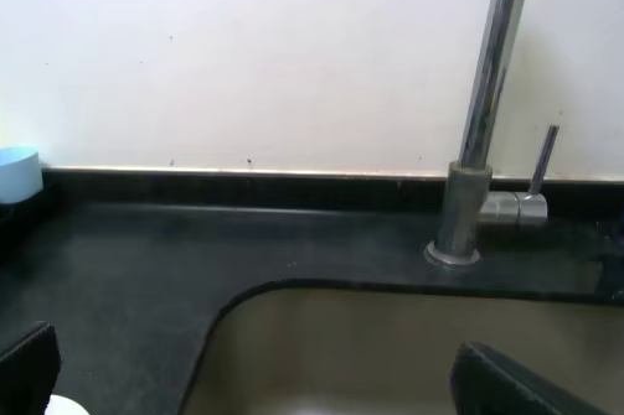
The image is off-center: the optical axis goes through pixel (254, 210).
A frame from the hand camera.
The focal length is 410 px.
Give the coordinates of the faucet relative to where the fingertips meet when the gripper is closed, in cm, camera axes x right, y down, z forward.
(19.7, -3.5, 26.5)
